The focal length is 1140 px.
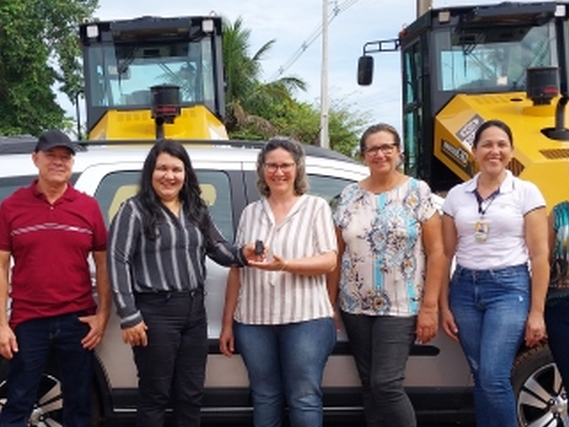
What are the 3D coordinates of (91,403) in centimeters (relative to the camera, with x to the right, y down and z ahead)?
(-100, 98, 579)

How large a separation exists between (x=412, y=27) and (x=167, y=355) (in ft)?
23.3

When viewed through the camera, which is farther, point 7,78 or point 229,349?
point 7,78

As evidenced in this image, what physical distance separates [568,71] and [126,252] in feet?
22.6

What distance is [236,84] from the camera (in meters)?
40.8

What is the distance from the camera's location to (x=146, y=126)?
11911 millimetres

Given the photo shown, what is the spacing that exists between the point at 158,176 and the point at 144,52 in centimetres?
723

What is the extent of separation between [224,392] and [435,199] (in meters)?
1.46

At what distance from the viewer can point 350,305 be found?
18.7ft

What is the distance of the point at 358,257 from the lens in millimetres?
5649

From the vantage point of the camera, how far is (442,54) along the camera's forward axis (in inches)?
447

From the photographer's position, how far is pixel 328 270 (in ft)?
18.3

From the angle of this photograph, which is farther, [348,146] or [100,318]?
[348,146]

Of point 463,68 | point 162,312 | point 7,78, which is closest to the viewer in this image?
point 162,312

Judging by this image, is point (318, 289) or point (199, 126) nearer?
point (318, 289)

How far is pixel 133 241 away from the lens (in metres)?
5.36

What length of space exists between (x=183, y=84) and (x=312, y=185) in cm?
645

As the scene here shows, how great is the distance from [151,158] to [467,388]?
2.08m

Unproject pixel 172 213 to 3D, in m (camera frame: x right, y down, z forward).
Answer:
(-0.53, 0.00, 5.45)

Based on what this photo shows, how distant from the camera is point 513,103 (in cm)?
1080

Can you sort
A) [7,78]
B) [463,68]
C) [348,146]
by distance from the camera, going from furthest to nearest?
1. [348,146]
2. [7,78]
3. [463,68]

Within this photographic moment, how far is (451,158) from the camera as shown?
1081cm

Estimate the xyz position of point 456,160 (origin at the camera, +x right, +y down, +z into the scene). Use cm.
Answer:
(155, -47, 1065)
